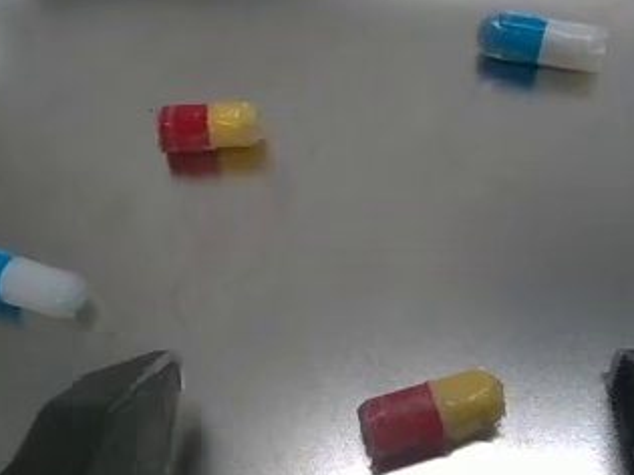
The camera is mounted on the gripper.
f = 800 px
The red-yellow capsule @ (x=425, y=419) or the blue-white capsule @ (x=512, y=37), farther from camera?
the blue-white capsule

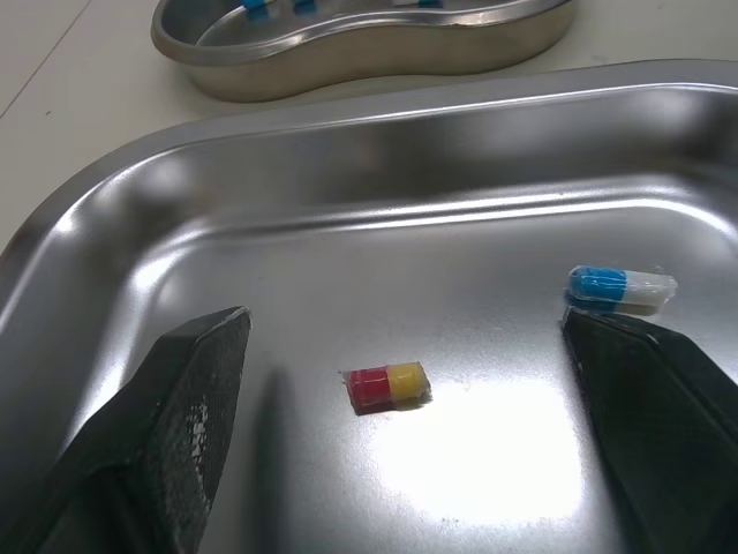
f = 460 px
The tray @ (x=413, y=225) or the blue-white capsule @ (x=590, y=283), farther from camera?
the tray

